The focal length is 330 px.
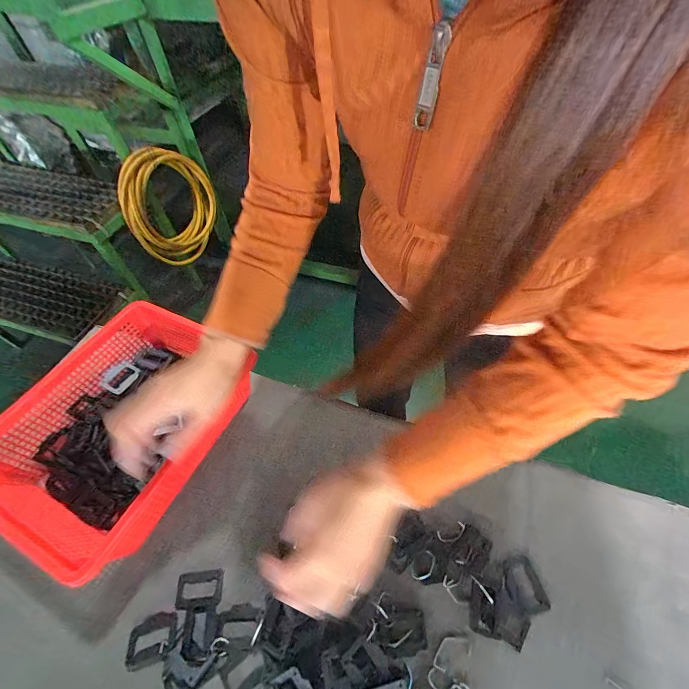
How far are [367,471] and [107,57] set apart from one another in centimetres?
134.0

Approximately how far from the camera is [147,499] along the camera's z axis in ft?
1.152

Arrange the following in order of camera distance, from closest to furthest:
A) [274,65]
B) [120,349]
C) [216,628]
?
[274,65] < [216,628] < [120,349]

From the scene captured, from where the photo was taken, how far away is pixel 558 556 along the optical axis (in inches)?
15.59

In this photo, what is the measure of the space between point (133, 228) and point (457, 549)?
1278mm

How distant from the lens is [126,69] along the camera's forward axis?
986 mm

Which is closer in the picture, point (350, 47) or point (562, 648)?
point (350, 47)

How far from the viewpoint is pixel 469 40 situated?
0.146m

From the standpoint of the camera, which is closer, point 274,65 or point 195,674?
point 274,65

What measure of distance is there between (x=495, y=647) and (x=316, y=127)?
0.548 meters

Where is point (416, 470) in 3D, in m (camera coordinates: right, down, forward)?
(0.056, 0.099, 0.257)

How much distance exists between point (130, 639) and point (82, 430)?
0.865 feet

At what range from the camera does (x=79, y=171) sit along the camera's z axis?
6.145 ft

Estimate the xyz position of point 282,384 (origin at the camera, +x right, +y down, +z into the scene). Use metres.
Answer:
(-0.100, 0.064, 0.528)

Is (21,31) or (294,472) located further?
(21,31)

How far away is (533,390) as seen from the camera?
24.1cm

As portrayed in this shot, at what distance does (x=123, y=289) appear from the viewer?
119.9cm

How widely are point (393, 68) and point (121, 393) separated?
1.730 feet

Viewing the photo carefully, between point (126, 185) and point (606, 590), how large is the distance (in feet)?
4.824

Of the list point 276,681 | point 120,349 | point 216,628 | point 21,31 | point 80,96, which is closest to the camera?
point 276,681

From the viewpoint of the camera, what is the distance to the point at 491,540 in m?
0.407

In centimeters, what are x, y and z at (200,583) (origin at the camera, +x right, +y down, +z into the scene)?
(-17.0, 28.2, 38.8)

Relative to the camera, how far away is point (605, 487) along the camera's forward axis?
43.6 cm
